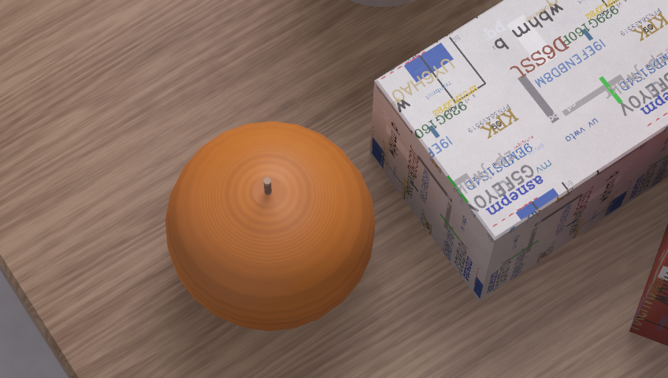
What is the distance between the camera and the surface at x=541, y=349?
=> 69.6 cm
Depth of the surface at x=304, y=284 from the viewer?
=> 64.7 cm
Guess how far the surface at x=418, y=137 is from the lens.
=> 65.2 cm
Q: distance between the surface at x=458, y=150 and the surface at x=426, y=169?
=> 1.9 cm
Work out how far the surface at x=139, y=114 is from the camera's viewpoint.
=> 72.8 cm
